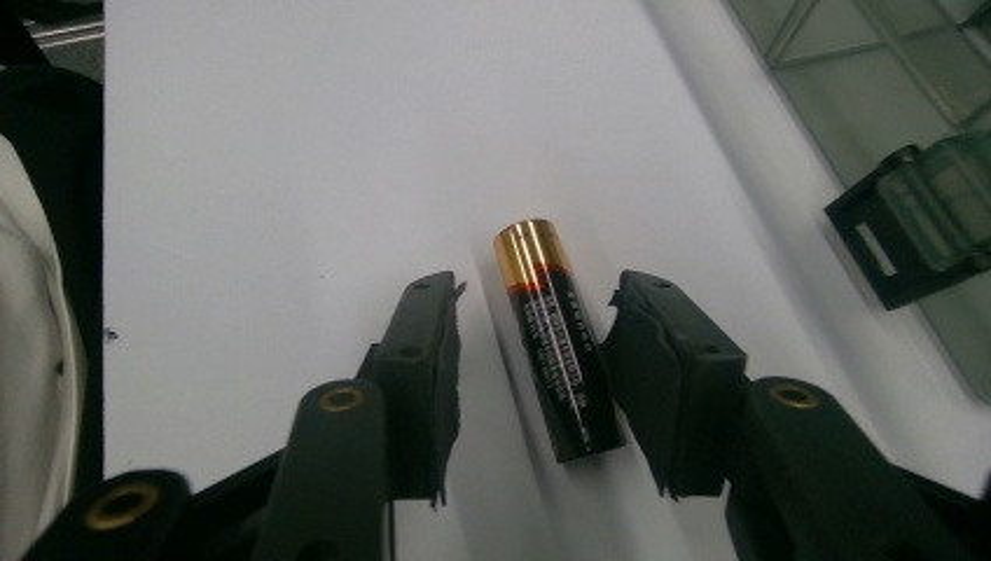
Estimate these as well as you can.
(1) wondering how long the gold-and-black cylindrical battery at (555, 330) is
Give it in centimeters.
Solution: 4.9 cm
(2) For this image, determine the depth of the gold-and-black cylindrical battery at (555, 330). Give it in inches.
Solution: 4.0 in
